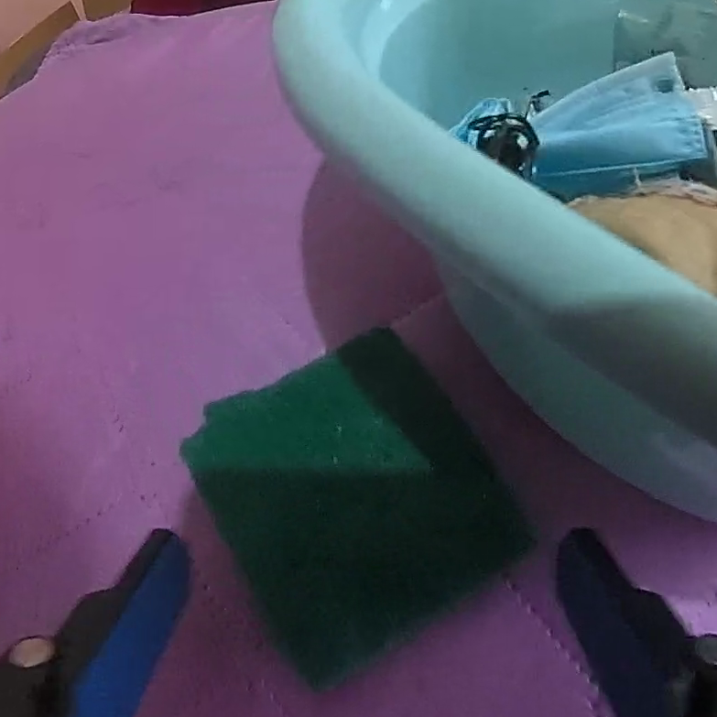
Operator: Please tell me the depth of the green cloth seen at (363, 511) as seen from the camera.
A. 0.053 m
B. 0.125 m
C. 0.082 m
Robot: B
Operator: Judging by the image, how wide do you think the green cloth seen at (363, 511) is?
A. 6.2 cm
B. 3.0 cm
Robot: A
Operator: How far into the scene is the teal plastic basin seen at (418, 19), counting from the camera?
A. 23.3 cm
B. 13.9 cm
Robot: B
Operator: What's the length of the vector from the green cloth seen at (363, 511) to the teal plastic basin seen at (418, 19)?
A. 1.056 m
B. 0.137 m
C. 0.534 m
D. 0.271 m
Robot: B
